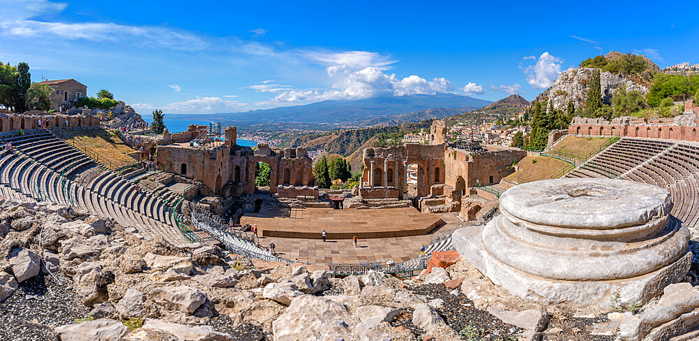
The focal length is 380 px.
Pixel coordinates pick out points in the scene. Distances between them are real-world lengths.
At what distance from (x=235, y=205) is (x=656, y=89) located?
56.1 meters

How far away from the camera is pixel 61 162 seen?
872 inches

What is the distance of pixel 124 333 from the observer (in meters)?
4.78

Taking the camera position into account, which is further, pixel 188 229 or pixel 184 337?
pixel 188 229

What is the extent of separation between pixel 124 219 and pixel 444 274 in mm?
14721

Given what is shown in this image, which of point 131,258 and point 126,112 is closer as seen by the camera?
point 131,258

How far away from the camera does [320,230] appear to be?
24688 mm

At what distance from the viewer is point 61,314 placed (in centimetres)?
604

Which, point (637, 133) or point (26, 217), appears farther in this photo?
point (637, 133)

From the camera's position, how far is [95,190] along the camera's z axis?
20172 millimetres

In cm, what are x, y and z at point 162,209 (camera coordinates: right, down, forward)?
(-1093, 227, 2225)

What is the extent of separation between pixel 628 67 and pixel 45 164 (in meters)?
86.1

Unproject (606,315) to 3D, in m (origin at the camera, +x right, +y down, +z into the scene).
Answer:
(4.09, 2.31, 6.05)

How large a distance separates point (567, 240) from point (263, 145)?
2913 centimetres

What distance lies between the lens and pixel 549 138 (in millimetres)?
42875

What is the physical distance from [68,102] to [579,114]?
259 ft

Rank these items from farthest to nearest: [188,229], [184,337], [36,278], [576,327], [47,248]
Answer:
[188,229]
[47,248]
[36,278]
[576,327]
[184,337]

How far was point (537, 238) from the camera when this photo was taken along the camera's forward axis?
7.06m

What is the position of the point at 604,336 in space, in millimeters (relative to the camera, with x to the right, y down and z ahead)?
(3615, 2356, 5398)

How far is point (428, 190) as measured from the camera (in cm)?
3584

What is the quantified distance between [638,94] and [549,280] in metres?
60.1

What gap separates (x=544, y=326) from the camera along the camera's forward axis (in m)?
5.66

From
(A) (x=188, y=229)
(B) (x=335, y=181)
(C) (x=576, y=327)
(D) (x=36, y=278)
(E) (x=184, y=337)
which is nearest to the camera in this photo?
(E) (x=184, y=337)
